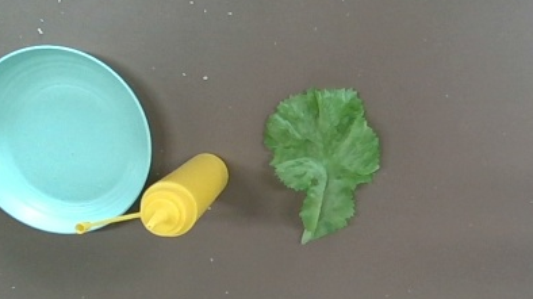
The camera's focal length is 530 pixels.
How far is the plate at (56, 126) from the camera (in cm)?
54.2
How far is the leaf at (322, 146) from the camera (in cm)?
56.6
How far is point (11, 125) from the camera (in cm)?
55.5
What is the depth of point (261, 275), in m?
0.591
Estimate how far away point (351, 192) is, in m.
0.562
